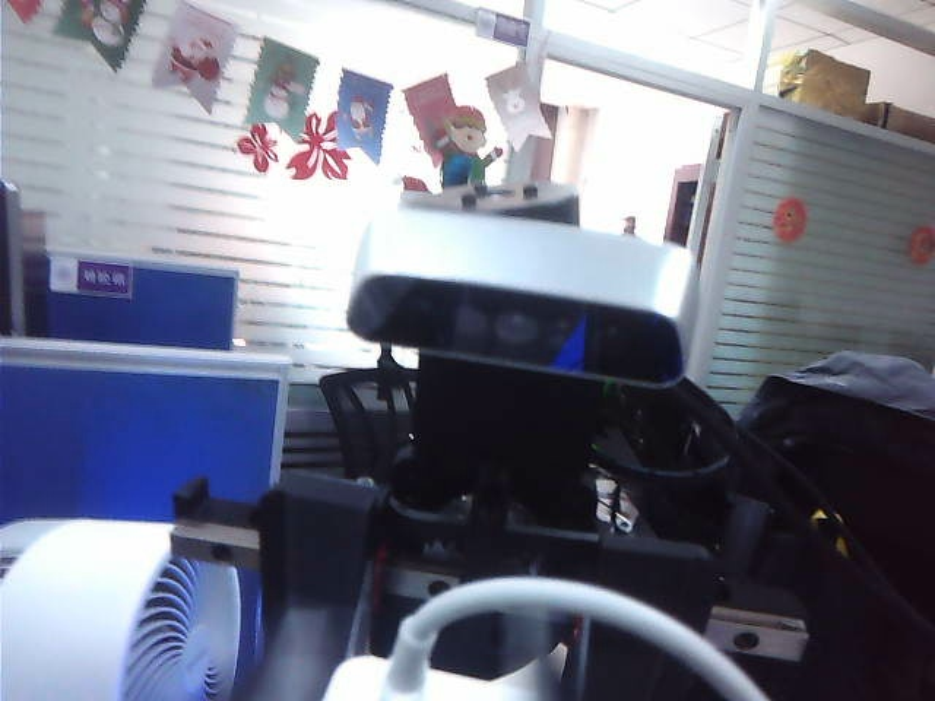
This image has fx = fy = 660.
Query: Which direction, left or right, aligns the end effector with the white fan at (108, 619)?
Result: Left.
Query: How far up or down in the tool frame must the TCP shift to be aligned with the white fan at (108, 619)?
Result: It's 277 millimeters down.
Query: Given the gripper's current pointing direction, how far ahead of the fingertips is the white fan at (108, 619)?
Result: About 223 millimeters, forward only.
